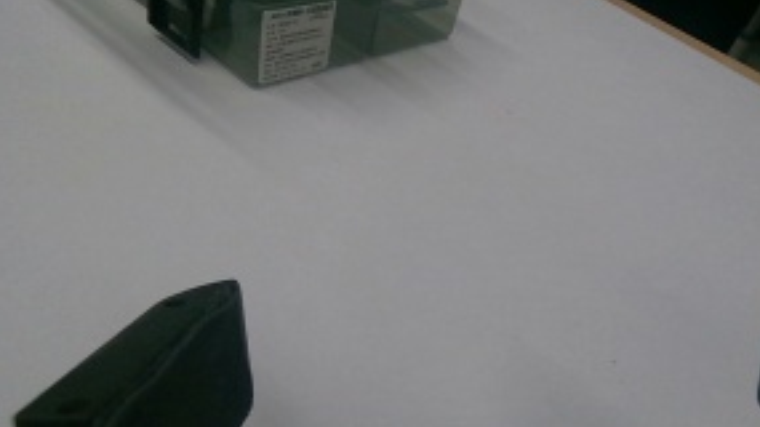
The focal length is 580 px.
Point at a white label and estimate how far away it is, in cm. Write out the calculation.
Location: (297, 33)
Opposite edges: (297, 6), (297, 76)
Size in pixels = 76 - 6 = 70 px
Real size ≈ 2.8 cm
Distance from the camera = focal length * real size / size in pixels = 580 * 2.8 / 70 = 23.2 cm
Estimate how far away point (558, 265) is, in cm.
20.1
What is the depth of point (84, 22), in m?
0.22
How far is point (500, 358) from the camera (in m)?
0.17
